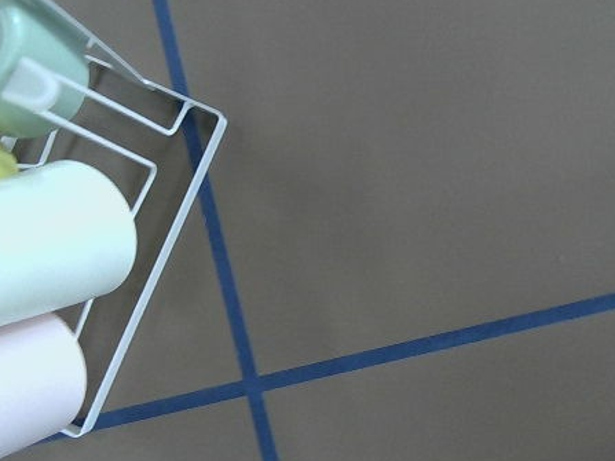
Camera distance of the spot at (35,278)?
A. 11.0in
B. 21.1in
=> A
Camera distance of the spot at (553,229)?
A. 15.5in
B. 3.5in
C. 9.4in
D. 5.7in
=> A
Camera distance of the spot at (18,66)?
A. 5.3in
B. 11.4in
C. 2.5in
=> B
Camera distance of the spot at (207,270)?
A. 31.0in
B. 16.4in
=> B
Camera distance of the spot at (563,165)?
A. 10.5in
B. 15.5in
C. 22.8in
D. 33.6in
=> B
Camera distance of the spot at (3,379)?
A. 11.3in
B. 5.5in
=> A
